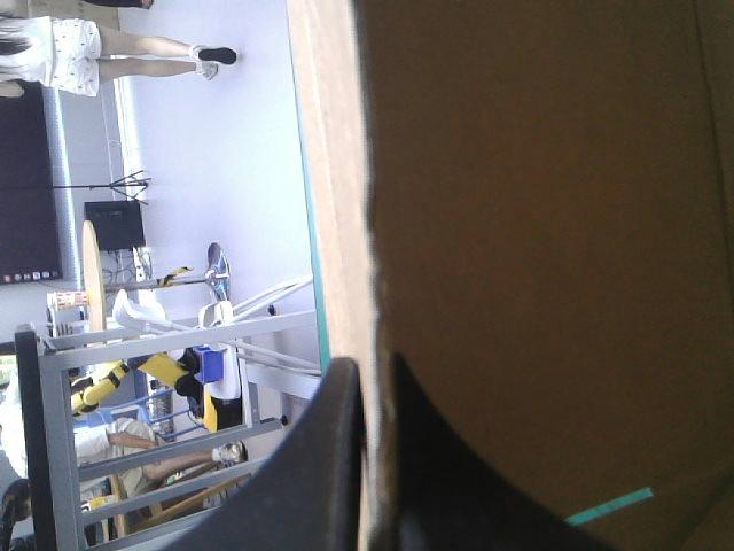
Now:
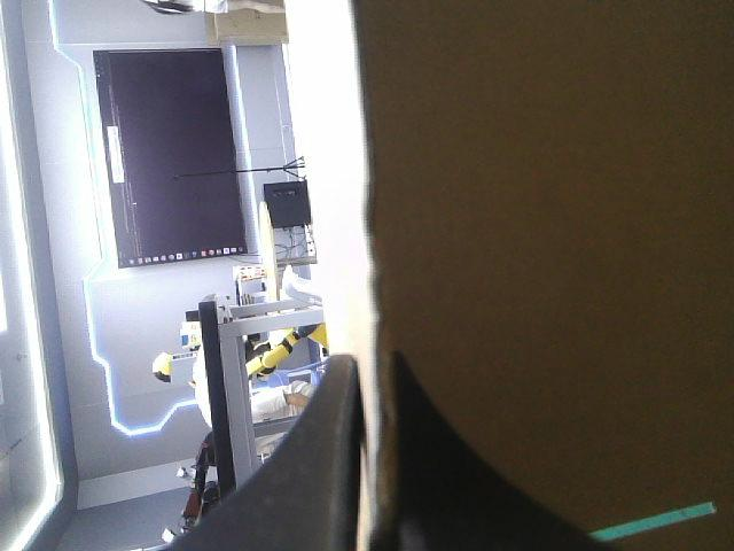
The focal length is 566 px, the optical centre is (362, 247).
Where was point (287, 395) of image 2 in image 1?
[110, 434]
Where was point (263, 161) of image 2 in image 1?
[84, 177]
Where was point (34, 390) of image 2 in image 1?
out of view
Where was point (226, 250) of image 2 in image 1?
[36, 275]
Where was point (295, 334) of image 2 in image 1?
[123, 366]
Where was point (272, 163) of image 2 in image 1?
[95, 180]
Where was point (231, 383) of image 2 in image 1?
[52, 423]
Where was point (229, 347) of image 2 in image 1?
[51, 382]
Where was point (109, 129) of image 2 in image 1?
out of view
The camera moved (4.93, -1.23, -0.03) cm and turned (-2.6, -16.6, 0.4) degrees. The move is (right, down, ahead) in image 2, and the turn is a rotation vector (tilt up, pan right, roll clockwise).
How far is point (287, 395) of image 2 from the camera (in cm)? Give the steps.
Match in image 1: (110, 434)
Lens distortion: small
With the camera's turn undone = (110, 434) rotated by (2.6, 16.6, -0.4) degrees = (292, 394)
Parallax in x = 292 - 287 = 5 px, too small to triangulate
Estimated depth: about 351.6 cm
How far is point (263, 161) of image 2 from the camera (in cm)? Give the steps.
Match in image 1: (84, 177)
Lens distortion: small
With the camera's turn undone = (84, 177) rotated by (2.6, 16.6, -0.4) degrees = (265, 159)
Parallax in x = 265 - 263 = 2 px, too small to triangulate
Estimated depth: about 513.2 cm
